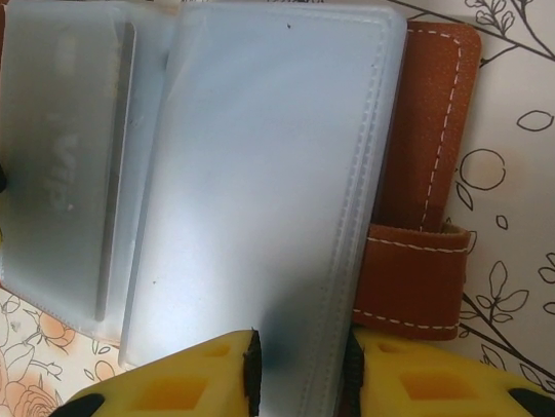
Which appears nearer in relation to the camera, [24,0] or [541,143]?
[541,143]

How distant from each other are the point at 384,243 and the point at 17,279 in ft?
0.41

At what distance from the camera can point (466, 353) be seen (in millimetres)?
87

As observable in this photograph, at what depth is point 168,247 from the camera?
4.09 inches

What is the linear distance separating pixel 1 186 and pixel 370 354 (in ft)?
0.43

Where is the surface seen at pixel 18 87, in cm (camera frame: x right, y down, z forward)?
(-8.3, -3.9, 13.1)

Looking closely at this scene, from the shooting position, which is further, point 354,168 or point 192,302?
point 192,302

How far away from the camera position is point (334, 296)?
0.269 feet

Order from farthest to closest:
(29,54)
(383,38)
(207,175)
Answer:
(29,54), (207,175), (383,38)

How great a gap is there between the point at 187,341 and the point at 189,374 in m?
0.03

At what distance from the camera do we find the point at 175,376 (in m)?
0.07

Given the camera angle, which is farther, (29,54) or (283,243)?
(29,54)

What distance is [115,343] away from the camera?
122 mm

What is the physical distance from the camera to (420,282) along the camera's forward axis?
7.7cm

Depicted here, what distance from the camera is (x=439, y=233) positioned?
7.7 centimetres

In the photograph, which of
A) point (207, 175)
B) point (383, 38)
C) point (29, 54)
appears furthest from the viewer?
point (29, 54)

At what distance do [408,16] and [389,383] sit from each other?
0.08 m

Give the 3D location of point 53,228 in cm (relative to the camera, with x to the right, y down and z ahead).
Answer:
(-6.9, 0.6, 12.7)

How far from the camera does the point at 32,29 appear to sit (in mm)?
127

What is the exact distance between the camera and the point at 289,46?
0.08 m

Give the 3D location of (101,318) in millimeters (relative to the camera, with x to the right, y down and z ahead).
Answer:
(-51, 32, 120)

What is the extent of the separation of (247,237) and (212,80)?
37 millimetres

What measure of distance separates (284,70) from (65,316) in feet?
0.33
